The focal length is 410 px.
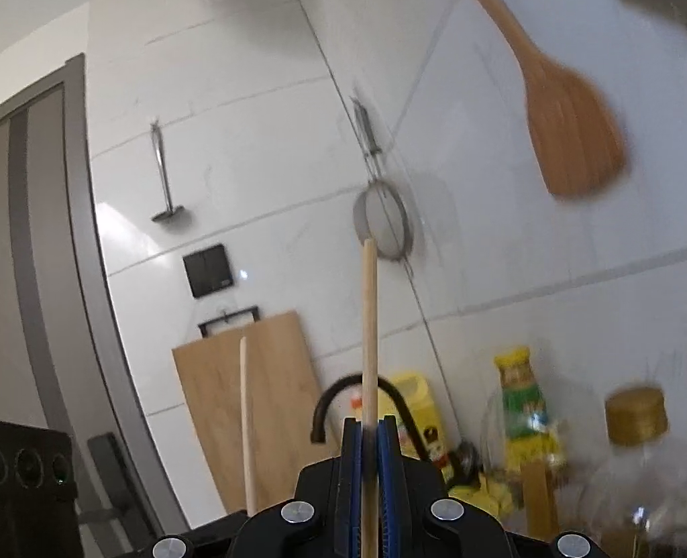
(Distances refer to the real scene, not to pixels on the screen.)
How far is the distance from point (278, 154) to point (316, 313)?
1.145 ft

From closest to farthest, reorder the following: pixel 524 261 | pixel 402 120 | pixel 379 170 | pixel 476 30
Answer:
pixel 476 30
pixel 524 261
pixel 402 120
pixel 379 170

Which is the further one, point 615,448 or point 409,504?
point 615,448

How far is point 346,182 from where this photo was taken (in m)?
0.85

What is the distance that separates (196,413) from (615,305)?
0.71 meters

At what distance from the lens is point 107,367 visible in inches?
29.78

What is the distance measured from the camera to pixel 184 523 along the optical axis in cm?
71.2

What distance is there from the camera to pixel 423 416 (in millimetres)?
714

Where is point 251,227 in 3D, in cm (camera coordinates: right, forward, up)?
(-18.6, 81.9, 10.7)

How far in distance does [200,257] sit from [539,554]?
0.81 meters

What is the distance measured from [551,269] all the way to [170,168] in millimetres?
779

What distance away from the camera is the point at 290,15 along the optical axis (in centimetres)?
92.3

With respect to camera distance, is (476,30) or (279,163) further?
(279,163)

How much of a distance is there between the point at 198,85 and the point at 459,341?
80.9 cm

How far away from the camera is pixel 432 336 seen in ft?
2.57

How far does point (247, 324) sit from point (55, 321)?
0.48 m

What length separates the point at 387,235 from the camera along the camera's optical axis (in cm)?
70.7

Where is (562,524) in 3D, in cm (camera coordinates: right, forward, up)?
(15.0, 21.6, -16.4)

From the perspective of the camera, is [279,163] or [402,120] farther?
[279,163]

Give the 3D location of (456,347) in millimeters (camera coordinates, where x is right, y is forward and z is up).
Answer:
(189, 668, -112)

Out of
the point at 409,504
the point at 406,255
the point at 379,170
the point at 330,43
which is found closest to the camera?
the point at 409,504

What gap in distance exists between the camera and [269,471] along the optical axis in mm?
715

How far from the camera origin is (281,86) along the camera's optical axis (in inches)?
34.70
